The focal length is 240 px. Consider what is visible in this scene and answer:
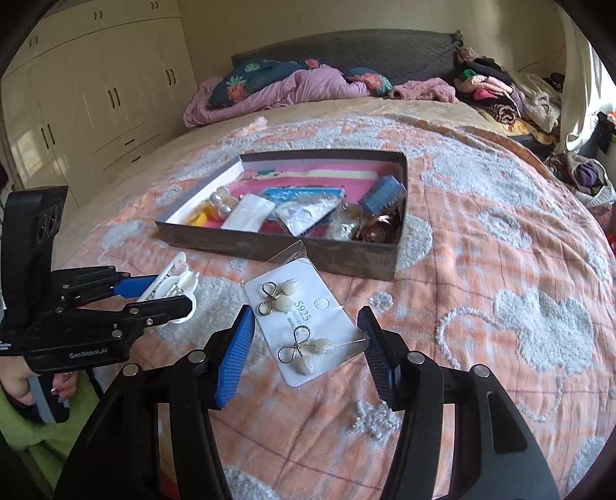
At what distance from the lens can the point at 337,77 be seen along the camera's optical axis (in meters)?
1.21

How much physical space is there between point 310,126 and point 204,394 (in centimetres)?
74.2

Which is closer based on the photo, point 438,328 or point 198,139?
point 438,328

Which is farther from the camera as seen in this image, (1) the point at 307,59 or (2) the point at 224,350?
(1) the point at 307,59

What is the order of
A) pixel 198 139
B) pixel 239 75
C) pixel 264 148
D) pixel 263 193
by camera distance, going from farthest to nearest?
pixel 239 75, pixel 198 139, pixel 264 148, pixel 263 193

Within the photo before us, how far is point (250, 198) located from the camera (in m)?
0.28

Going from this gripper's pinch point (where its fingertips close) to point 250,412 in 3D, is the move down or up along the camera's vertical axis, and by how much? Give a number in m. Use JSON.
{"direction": "down", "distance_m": 0.075}

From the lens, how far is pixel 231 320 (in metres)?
0.20

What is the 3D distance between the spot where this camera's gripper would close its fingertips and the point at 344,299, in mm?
71

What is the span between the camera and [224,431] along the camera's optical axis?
0.409ft

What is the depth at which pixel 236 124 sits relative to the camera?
1.12 m

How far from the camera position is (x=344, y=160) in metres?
0.36

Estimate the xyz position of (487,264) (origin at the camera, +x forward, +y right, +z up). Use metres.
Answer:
(0.177, 0.174, -0.011)

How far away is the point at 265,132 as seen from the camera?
695mm

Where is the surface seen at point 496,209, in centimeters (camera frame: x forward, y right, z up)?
(23.5, 25.3, 5.8)

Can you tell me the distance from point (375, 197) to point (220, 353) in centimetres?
19.3

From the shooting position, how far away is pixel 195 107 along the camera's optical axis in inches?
55.25

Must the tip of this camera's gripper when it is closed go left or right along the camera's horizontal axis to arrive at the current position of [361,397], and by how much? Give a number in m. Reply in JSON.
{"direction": "right", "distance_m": 0.035}

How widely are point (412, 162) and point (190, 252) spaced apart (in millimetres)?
382

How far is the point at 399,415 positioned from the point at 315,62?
6.721 ft

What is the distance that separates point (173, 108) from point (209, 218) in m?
2.72

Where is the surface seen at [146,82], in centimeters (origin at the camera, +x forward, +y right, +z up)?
(155.9, -168.4, 179.0)

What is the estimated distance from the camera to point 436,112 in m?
0.78

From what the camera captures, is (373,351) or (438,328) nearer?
(373,351)

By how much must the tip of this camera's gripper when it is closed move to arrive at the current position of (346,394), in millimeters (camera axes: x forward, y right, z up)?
(5, 25, -57)

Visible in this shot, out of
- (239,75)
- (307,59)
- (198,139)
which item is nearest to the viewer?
(198,139)

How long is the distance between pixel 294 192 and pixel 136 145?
2438mm
